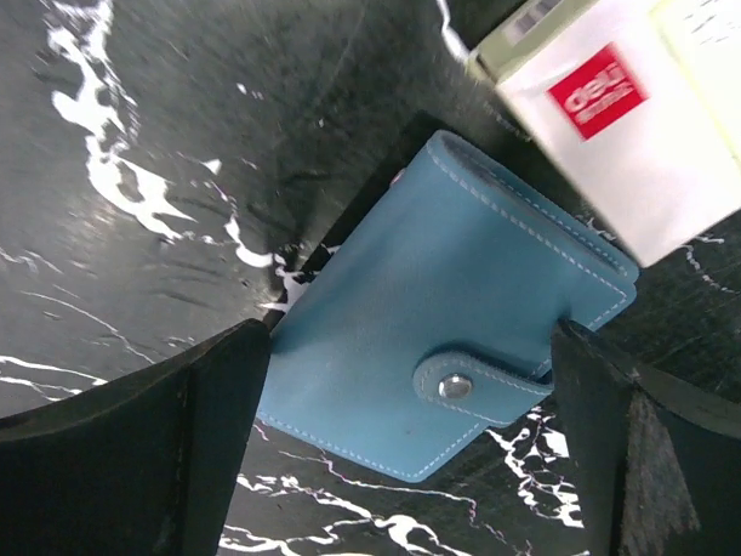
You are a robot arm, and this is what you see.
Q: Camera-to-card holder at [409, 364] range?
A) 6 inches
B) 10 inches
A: A
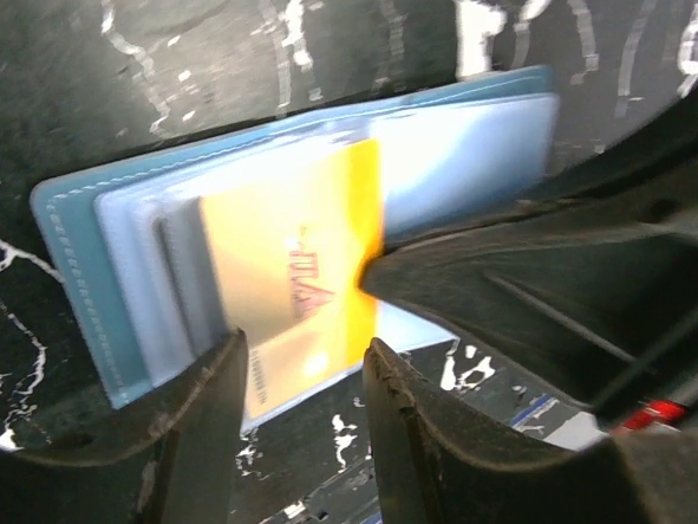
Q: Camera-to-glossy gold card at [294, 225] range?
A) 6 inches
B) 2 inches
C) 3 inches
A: A
